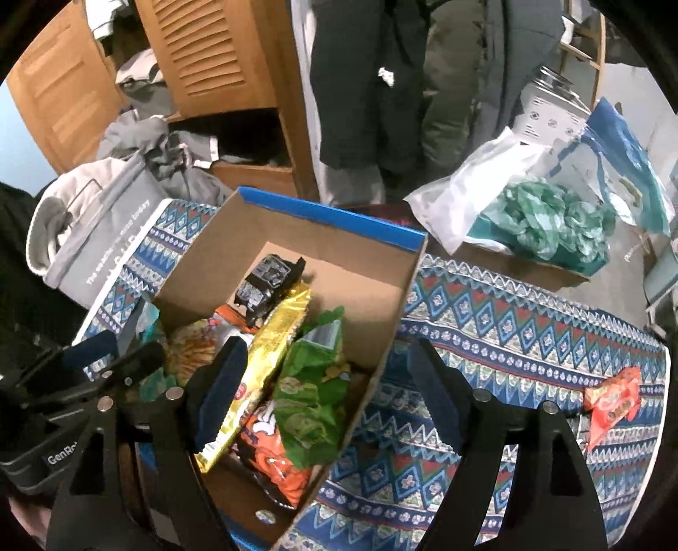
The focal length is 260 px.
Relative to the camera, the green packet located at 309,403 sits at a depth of 17.7cm.
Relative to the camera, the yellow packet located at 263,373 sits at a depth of 21.6cm.
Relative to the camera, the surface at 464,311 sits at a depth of 27.9cm.
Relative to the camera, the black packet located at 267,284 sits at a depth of 28.6cm.
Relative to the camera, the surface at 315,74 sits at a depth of 38.3cm.
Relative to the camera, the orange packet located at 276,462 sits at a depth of 18.5cm.
